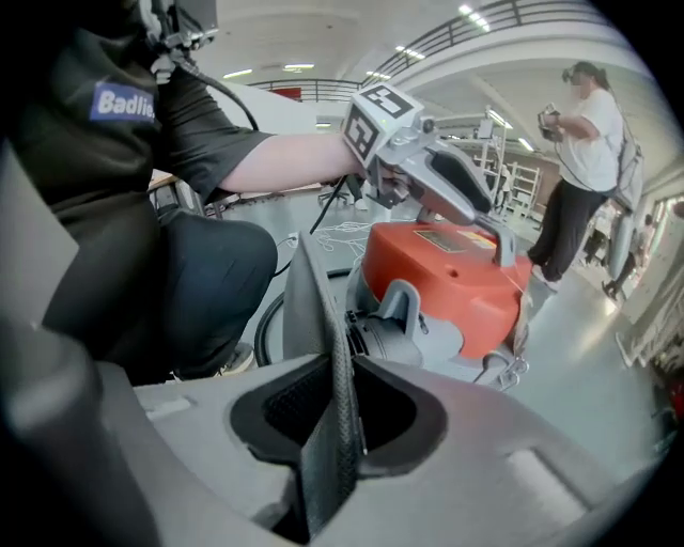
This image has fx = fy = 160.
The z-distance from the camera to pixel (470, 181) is 0.144 m.
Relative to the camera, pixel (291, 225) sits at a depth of 1.495 m.
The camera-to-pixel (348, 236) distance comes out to 1.204 m.
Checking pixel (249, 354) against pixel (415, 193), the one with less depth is pixel (415, 193).
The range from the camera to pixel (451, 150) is 0.158 m.
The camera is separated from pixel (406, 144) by 0.149 m.
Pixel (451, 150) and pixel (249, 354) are 0.689 m apart.
